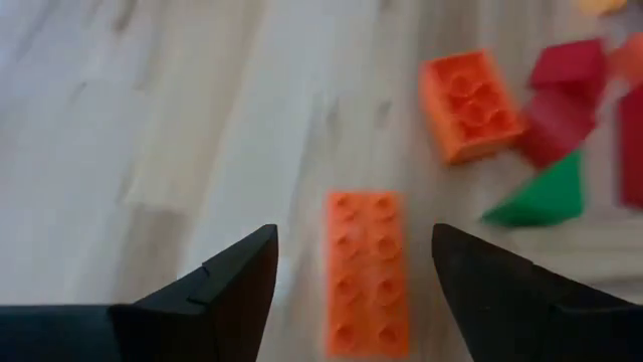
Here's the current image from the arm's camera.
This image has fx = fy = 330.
Input: In screen terms, is the long orange brick @ 367,265 up or down from the square orange brick @ 471,104?
Output: Down.
Input: For a robot that picked up the long orange brick @ 367,265, which way would it carry it to reach the square orange brick @ 471,104, left or right in the frame?
Output: Right.
